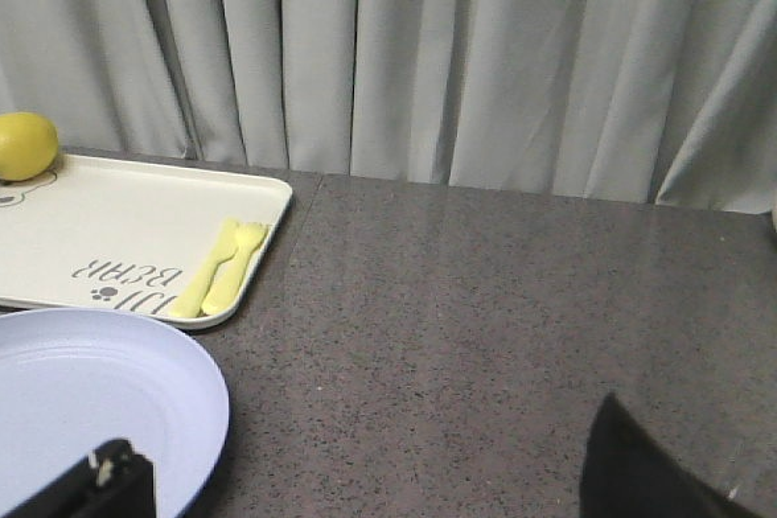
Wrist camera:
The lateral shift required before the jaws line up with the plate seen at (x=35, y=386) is 20.8 cm left.
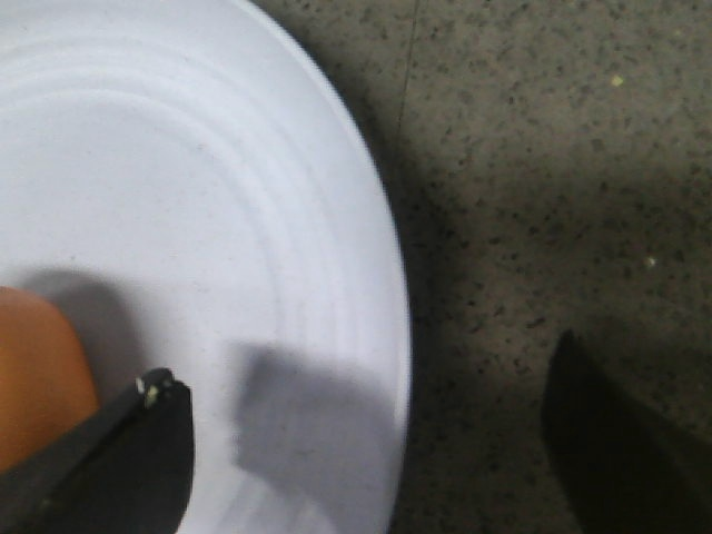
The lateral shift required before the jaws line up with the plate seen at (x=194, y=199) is 4.9 cm left.
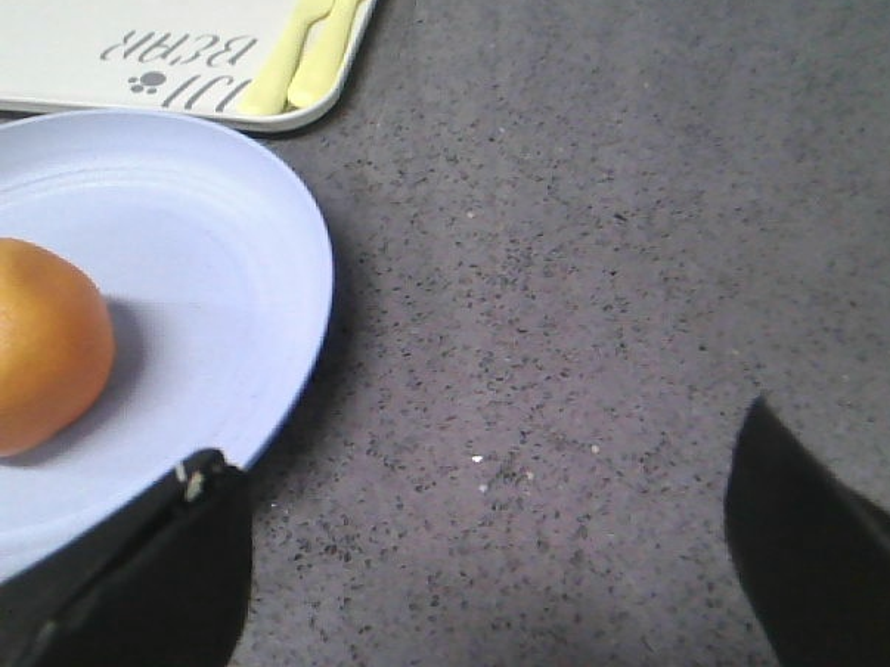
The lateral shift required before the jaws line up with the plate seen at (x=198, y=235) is 12.2 cm left.
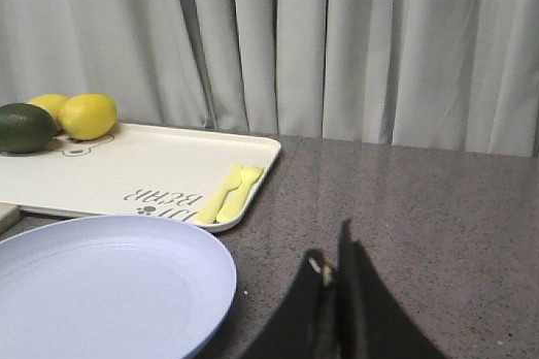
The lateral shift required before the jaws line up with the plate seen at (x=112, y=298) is 18.2 cm left.
